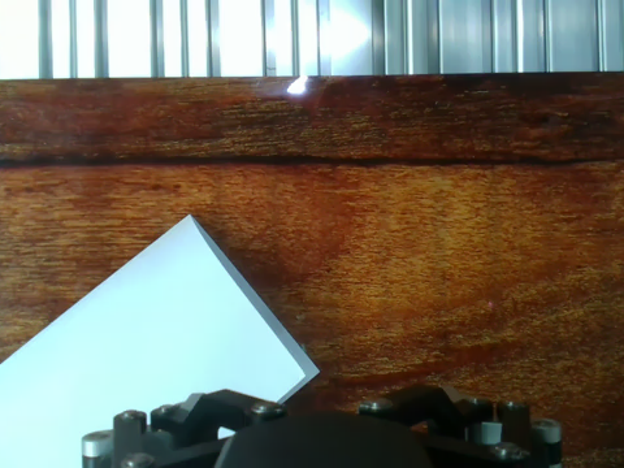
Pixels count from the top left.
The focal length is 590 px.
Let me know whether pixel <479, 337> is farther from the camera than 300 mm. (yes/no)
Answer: yes
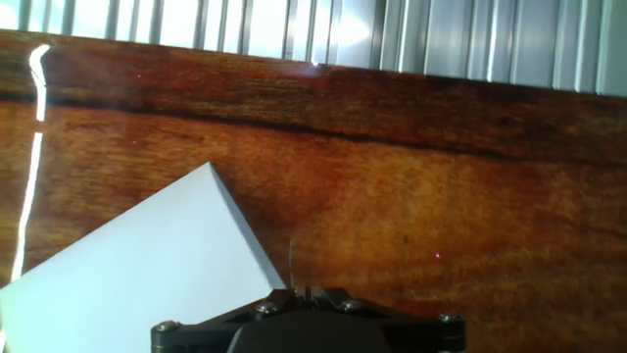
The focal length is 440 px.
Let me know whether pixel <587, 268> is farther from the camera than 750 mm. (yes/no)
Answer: no
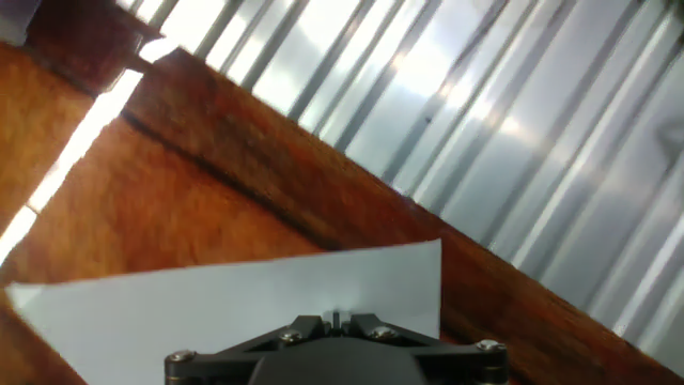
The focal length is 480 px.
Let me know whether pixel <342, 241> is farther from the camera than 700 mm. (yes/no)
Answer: no
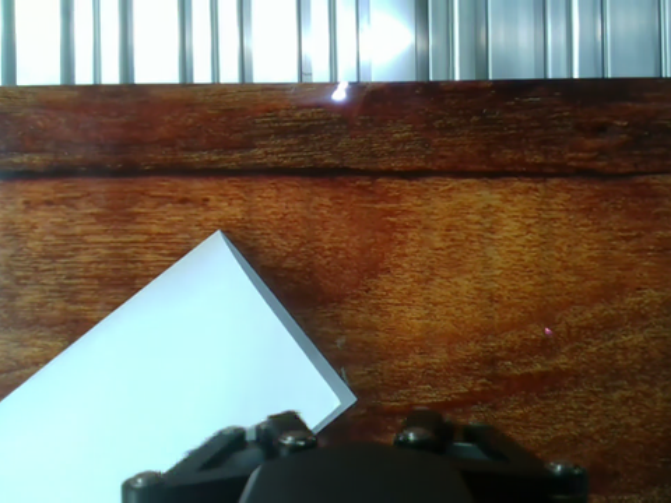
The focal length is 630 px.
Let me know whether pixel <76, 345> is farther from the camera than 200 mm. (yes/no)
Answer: yes
